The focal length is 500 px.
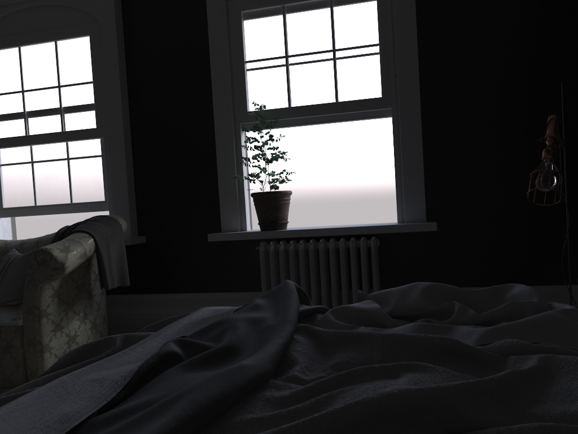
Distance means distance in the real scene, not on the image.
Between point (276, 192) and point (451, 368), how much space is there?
3.21 metres

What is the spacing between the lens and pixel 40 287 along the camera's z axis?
333 centimetres

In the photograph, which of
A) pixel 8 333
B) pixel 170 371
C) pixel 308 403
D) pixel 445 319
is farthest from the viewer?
pixel 8 333

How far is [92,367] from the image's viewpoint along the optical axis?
4.37 feet

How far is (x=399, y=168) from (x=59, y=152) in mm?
3411

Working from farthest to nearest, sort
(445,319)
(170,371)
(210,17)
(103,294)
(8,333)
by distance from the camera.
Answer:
1. (210,17)
2. (103,294)
3. (8,333)
4. (445,319)
5. (170,371)

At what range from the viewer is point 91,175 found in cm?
505

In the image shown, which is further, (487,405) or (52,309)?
(52,309)

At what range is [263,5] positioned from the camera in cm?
448

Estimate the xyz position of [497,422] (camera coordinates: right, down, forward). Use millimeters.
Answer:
(394, 370, 948)

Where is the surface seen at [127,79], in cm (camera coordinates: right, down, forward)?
(-160, -146, 494)

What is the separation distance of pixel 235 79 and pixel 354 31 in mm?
1145

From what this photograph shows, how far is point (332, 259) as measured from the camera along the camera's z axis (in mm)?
4175

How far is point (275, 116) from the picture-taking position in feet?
14.8

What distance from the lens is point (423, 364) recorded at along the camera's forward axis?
118 centimetres

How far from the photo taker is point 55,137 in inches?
198

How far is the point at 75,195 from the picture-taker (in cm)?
510

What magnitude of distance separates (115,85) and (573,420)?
479 cm

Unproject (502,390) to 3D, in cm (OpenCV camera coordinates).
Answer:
(44, 34, 104)

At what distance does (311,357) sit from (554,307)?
81 cm

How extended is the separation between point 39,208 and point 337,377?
4858mm

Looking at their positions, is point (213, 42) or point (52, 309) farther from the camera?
point (213, 42)

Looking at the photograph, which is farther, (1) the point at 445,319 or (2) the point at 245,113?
(2) the point at 245,113
